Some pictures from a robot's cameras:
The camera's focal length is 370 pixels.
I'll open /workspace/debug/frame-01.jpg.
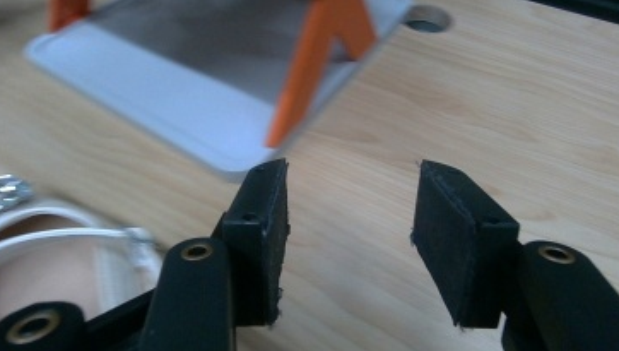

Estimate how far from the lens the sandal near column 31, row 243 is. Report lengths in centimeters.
19.9 centimetres.
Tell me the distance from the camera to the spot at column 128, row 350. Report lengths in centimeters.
6.3 centimetres.
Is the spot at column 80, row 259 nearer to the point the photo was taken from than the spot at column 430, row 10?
Yes.
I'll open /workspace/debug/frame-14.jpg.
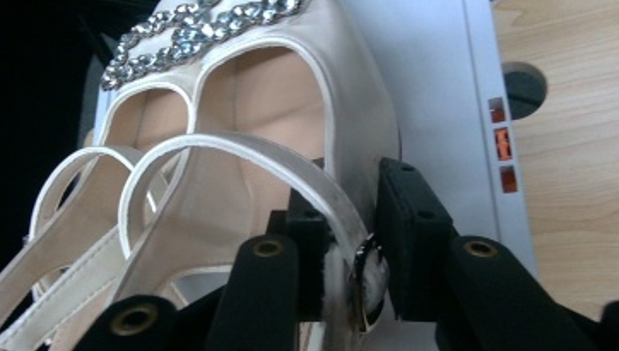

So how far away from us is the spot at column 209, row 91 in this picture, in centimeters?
17.1 centimetres.
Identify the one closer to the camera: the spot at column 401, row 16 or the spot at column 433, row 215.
The spot at column 433, row 215.
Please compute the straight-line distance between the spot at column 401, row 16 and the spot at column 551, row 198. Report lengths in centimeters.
19.1 centimetres.
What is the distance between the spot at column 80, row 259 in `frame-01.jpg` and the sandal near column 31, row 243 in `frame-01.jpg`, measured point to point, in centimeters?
2.5 centimetres.
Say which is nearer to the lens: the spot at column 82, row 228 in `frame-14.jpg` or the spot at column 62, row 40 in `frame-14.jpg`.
The spot at column 82, row 228 in `frame-14.jpg`.
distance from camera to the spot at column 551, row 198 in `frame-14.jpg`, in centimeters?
26.8 centimetres.
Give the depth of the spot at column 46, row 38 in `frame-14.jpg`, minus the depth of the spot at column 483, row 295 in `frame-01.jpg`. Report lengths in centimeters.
114.7 centimetres.
